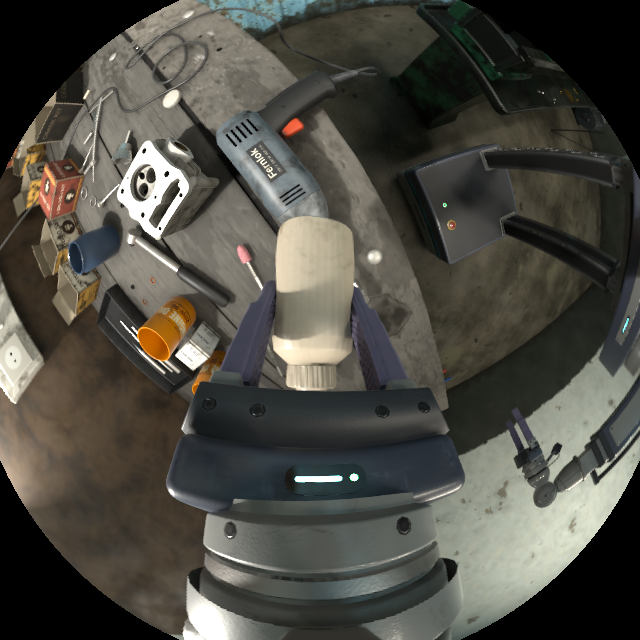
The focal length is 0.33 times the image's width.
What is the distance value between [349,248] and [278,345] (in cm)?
8.5

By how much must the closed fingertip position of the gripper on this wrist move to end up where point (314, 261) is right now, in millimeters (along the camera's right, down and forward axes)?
(3, -15, -35)

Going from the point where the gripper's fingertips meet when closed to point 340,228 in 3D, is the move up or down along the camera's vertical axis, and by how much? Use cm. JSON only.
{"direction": "up", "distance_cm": 4.5}

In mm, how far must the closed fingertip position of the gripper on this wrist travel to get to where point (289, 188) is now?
134

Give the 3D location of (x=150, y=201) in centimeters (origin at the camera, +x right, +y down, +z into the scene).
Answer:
(-22.1, -15.4, 18.0)

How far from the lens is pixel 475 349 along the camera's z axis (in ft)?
4.982

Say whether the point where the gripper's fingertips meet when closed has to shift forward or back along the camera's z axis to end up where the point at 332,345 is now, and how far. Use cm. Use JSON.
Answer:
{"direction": "back", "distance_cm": 4.1}

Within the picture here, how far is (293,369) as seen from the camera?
0.433 feet

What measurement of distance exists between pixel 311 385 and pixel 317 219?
114 mm

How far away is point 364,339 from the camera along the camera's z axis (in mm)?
108

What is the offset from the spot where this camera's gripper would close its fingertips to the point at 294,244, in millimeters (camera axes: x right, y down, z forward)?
(-11, -29, -32)

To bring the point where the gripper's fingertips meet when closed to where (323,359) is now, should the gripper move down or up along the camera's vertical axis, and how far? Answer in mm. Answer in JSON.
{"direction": "down", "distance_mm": 47}

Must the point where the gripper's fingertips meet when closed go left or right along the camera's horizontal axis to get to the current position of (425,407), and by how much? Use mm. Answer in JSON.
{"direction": "right", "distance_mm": 41}

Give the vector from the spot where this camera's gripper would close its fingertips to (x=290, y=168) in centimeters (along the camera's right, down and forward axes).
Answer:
(-2.7, -14.8, 2.6)

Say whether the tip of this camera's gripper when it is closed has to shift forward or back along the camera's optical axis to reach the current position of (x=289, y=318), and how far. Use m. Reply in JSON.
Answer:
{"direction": "back", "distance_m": 0.043}

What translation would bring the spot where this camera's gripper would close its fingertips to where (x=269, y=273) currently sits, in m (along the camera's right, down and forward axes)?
(-0.075, -0.053, 0.160)

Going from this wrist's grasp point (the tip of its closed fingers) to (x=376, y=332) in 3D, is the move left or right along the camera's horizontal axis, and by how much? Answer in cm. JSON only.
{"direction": "right", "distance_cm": 3.7}

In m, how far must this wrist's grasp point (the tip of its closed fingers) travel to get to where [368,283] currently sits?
0.195

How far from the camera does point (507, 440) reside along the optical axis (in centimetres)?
106.3

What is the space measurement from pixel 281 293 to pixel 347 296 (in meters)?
0.043
